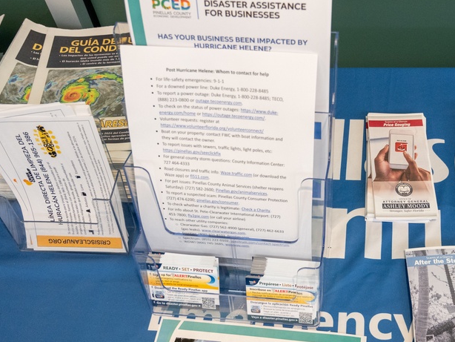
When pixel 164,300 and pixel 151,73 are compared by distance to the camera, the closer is pixel 151,73.
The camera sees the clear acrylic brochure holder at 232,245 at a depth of 0.881 m.
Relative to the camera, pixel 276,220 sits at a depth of 0.845 m.
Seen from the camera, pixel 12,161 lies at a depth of 0.883 m.
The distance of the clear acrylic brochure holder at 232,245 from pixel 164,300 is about 0.112 m.
